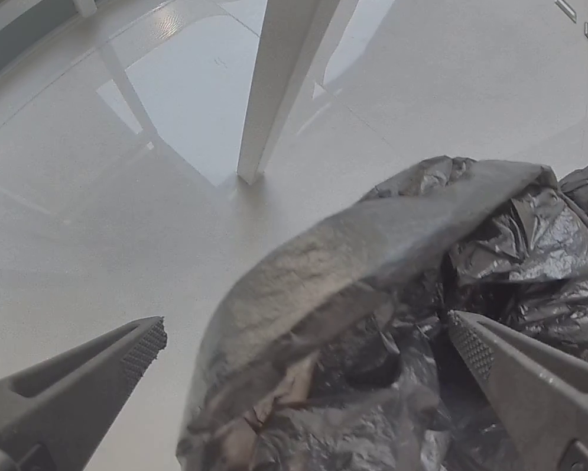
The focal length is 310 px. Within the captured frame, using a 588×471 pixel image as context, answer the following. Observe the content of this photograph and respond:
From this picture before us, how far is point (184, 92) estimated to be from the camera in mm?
364

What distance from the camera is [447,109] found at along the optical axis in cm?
44.8

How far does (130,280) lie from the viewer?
1.042 ft

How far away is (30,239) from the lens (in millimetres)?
296

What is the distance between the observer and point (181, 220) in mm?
344

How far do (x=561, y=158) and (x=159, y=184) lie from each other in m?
0.737

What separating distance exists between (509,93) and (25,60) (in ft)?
2.834

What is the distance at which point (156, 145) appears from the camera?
34.8 centimetres

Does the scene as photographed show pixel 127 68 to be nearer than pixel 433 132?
Yes

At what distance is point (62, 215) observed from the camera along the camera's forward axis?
0.310 metres

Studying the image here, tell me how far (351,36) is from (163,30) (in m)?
0.304

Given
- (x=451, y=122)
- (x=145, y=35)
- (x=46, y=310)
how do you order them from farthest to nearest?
(x=451, y=122)
(x=145, y=35)
(x=46, y=310)

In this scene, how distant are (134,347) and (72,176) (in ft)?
1.106

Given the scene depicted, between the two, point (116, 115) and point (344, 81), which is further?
point (344, 81)

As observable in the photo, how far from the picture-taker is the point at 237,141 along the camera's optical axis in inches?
14.64

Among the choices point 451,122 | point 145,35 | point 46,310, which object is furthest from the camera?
point 451,122

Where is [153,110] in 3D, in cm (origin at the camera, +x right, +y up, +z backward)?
(-18.4, 15.4, -35.2)

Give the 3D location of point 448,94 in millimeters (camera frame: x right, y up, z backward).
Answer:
(269, 232, -453)

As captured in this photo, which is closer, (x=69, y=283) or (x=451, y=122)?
(x=69, y=283)

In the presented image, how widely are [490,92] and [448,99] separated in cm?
12.0

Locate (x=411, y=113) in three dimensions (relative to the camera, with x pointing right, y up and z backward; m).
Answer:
(0.185, 0.184, -0.431)

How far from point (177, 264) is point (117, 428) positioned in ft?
0.671

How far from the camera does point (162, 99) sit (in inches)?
14.06
